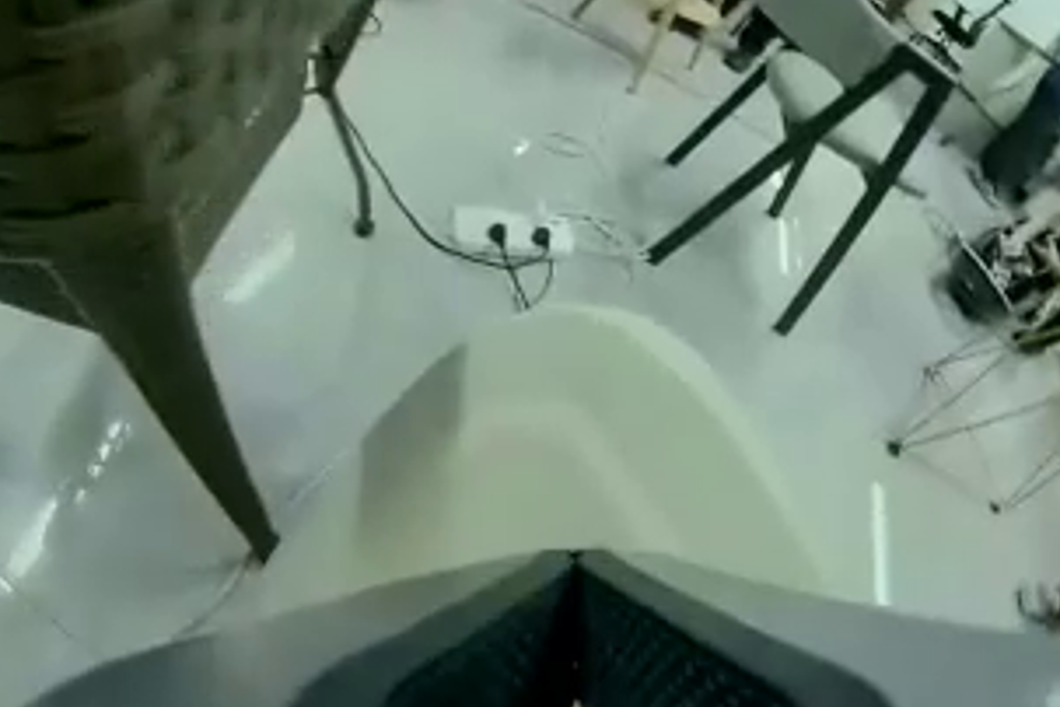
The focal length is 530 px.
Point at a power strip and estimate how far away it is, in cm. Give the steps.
Pixel: (477, 222)
Edge pixels: (451, 228), (576, 243)
Apparent span = sqrt((576 - 451)^2 + (243 - 228)^2) = 126 px
Actual span ≈ 23.0 cm
Depth = focal length * actual span / apparent span = 530 * 23.0 / 126 = 96.7 cm
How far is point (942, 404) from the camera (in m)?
1.195
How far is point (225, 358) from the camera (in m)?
0.638
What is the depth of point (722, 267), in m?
1.181
